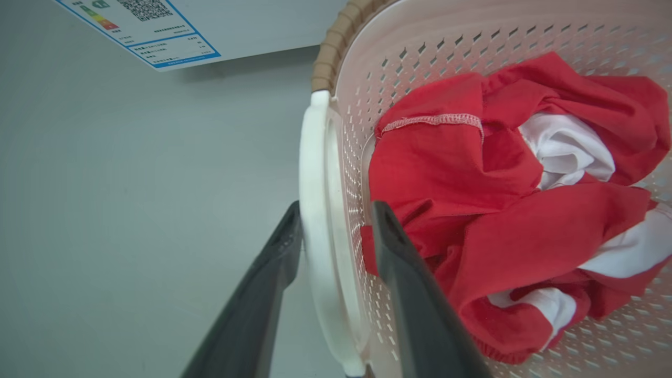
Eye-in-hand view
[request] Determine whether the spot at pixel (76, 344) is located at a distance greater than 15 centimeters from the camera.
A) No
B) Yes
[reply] B)
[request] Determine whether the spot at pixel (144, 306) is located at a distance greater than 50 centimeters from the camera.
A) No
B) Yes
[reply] A)
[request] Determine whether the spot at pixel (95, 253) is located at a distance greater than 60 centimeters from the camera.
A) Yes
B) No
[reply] B)
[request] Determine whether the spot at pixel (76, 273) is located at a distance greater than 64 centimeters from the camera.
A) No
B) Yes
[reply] A)
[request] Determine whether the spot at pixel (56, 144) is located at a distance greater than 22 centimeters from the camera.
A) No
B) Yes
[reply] B)
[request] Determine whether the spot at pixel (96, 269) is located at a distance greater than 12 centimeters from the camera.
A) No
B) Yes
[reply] B)
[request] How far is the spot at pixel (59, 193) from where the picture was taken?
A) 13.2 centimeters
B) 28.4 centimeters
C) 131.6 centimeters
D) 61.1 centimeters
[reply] B)
